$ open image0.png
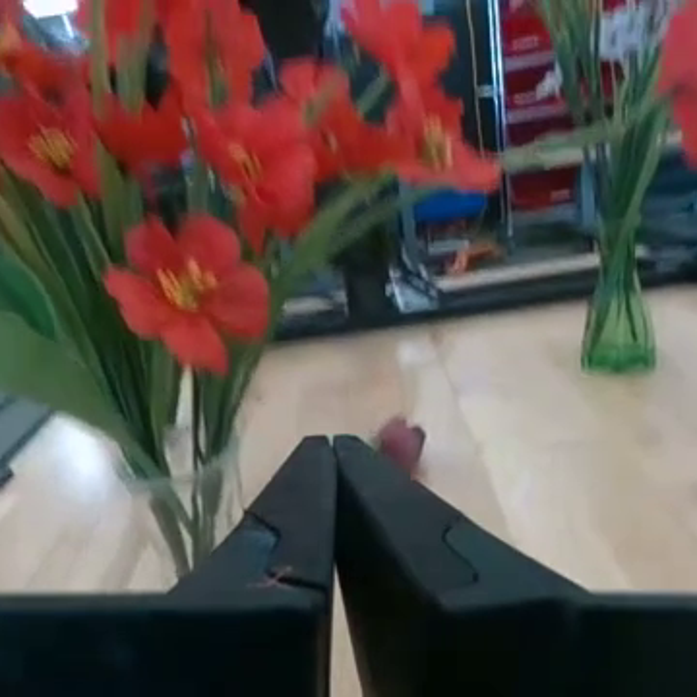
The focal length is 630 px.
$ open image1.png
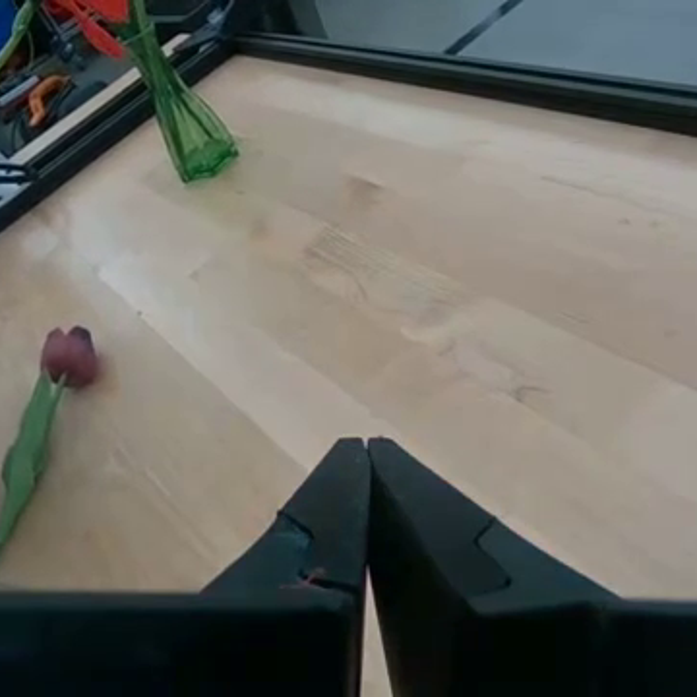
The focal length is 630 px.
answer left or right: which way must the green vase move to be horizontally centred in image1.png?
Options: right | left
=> right
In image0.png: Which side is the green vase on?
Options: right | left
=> right
